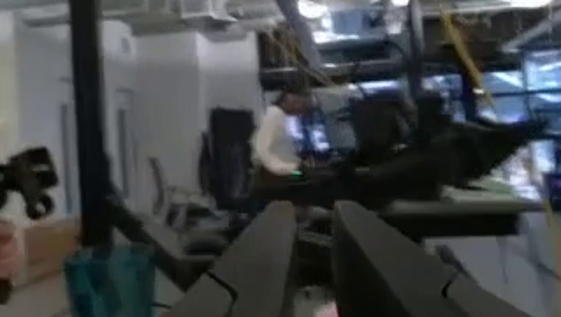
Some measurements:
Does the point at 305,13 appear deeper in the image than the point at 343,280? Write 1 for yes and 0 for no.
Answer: 1
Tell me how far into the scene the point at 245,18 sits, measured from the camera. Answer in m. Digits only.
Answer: 5.61
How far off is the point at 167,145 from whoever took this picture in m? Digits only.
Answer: 5.56
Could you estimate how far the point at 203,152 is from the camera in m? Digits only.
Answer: 5.61
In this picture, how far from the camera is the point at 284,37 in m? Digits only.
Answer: 5.63
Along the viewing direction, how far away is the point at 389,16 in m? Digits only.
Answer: 5.42
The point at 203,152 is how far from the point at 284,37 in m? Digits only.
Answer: 1.39
